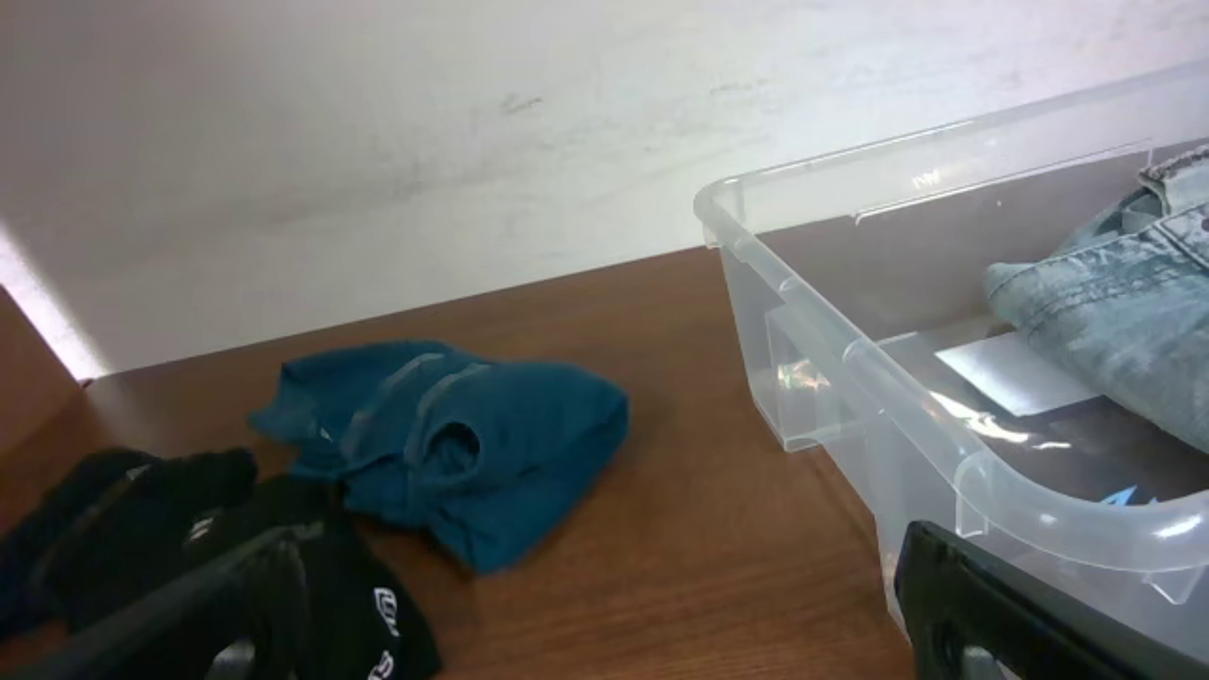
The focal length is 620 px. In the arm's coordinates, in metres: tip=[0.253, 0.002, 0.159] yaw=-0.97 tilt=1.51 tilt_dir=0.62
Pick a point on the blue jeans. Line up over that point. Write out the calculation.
Blue jeans: at (1106, 305)
Where the gripper would land: below the image
Gap right in the image: about 0.241 m
Gap up in the image: about 0.219 m
Image right, in the arm's axes = (cos(yaw), sin(yaw)) = (cos(-0.97), sin(-0.97)) = (0.565, -0.825)
Image up, in the arm's axes = (-sin(yaw), cos(yaw)) = (0.825, 0.565)
Move = gap right * image right + gap up * image up = 0.241 * (0.565, -0.825) + 0.219 * (0.825, 0.565) = (0.317, -0.075) m
New position = tip + move = (0.253, 0.002) + (0.317, -0.075) = (0.570, -0.073) m
Length of the move = sqrt(0.317^2 + (-0.075)^2) = 0.326 m
Lined up to begin with (within 0.02 m)? 0.326 >= 0.02, so no
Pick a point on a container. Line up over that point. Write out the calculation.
Container: at (858, 235)
Where the gripper would land: below the image
Gap right in the image: about 0.138 m
Gap up in the image: about 0.287 m
Image right, in the arm's axes = (cos(yaw), sin(yaw)) = (cos(-0.97), sin(-0.97)) = (0.565, -0.825)
Image up, in the arm's axes = (-sin(yaw), cos(yaw)) = (0.825, 0.565)
Move = gap right * image right + gap up * image up = 0.138 * (0.565, -0.825) + 0.287 * (0.825, 0.565) = (0.315, 0.048) m
New position = tip + move = (0.253, 0.002) + (0.315, 0.048) = (0.568, 0.050) m
Length of the move = sqrt(0.315^2 + 0.048^2) = 0.319 m
Lined up to begin with (within 0.02 m)? 0.319 >= 0.02, so no
